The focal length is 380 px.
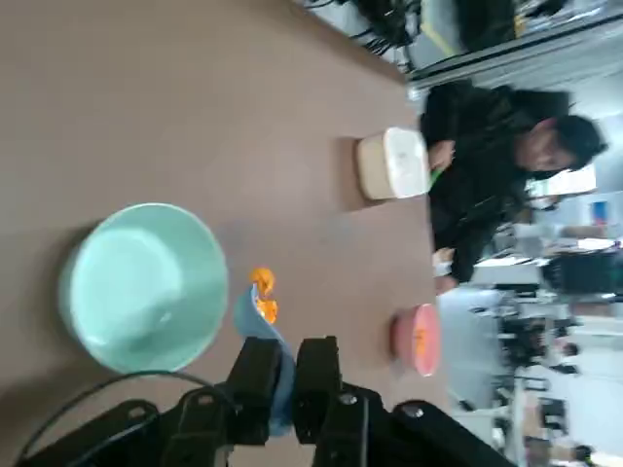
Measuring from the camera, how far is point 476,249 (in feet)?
5.198

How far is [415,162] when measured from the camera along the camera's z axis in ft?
2.283

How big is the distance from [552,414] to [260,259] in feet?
9.390

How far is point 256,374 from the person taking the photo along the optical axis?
0.117m

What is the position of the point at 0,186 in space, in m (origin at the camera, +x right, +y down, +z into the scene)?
(-0.192, -0.031, 0.229)

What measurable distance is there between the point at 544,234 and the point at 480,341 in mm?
3547

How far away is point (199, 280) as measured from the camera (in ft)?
1.046

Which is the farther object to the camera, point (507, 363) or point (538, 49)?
point (507, 363)

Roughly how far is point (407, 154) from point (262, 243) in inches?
14.27

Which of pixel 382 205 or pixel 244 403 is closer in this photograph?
pixel 244 403

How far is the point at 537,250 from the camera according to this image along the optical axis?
91.98 inches

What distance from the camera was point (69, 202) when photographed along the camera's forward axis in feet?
0.854

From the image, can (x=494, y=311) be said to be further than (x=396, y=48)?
Yes

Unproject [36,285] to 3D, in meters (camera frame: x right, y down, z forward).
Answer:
(-0.179, 0.031, 0.240)

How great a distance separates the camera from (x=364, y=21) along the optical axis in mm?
695

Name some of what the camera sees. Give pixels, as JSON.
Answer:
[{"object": "blue spoon", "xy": [261, 326]}]

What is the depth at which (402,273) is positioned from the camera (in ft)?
2.586

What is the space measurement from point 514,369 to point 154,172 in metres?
6.857
